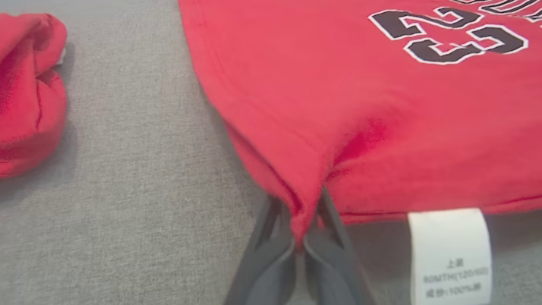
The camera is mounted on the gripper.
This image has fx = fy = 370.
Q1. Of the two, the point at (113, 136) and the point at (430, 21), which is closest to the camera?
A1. the point at (113, 136)

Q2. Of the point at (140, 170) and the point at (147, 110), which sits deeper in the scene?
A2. the point at (147, 110)

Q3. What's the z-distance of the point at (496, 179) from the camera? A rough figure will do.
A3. approximately 124 millimetres

